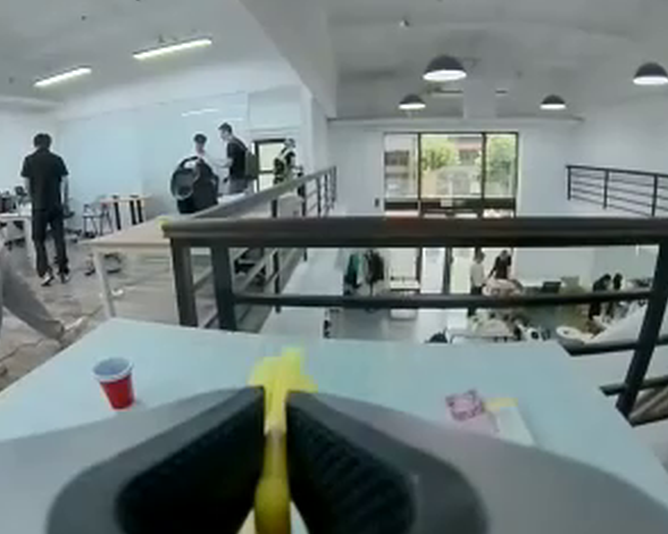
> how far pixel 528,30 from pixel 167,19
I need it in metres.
5.595 m
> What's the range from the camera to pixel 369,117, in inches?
247.7 in
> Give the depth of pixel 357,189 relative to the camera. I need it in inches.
270.0 in
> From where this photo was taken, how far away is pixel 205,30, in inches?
154.9 in
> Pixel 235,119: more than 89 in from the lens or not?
yes
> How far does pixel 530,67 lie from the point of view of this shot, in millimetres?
5332 mm
